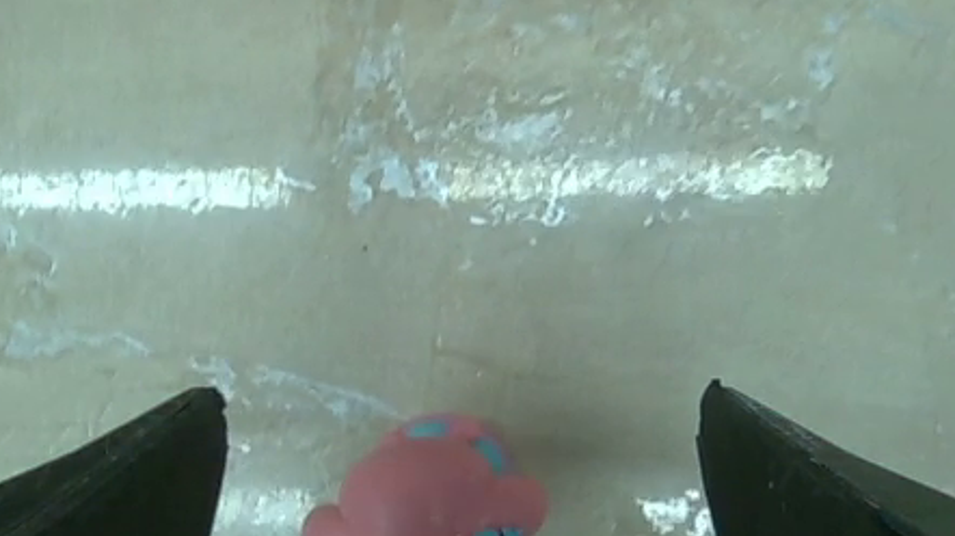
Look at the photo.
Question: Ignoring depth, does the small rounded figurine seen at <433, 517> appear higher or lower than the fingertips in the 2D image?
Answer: Lower

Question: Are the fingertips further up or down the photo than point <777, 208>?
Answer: Down

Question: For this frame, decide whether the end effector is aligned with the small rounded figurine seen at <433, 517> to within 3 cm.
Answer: No

